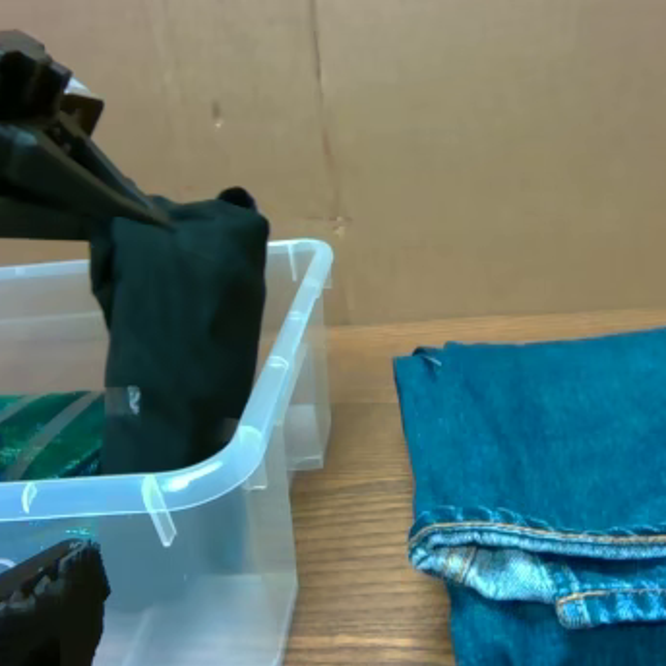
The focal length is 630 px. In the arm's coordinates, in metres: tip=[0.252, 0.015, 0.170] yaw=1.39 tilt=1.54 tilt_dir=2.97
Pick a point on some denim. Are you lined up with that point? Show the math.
Denim: pixel (618, 452)
Where the gripper would land if it went straight down: below the picture
Offset right in the picture ≈ 0.106 m
Offset up in the picture ≈ 0.206 m
Picture right, in the arm's axes = (cos(yaw), sin(yaw)) = (cos(1.39), sin(1.39)) = (0.180, 0.984)
Picture up, in the arm's axes = (-sin(yaw), cos(yaw)) = (-0.984, 0.180)
Move = offset right × picture right + offset up × picture up = 0.106 × (0.180, 0.984) + 0.206 × (-0.984, 0.180) = (-0.184, 0.141) m
Target = tip + move = (0.252, 0.015) + (-0.184, 0.141) = (0.068, 0.156) m
Length of the move = √((-0.184)² + 0.141²) = 0.232 m
Lined up (within 0.02 m)? 0.232 ≥ 0.02, so no
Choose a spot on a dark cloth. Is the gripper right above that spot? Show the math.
Dark cloth: pixel (179, 291)
Where the gripper would land if it went straight down: below the picture
Offset right in the picture ≈ -0.109 m
Offset up in the picture ≈ 0.212 m
Picture right, in the arm's axes = (cos(yaw), sin(yaw)) = (cos(1.39), sin(1.39)) = (0.180, 0.984)
Picture up, in the arm's axes = (-sin(yaw), cos(yaw)) = (-0.984, 0.180)
Move = offset right × picture right + offset up × picture up = -0.109 × (0.180, 0.984) + 0.212 × (-0.984, 0.180) = (-0.228, -0.069) m
Target = tip + move = (0.252, 0.015) + (-0.228, -0.069) = (0.024, -0.054) m
Length of the move = √((-0.228)² + (-0.069)²) = 0.238 m
Lined up (within 0.02 m)? 0.238 ≥ 0.02, so no
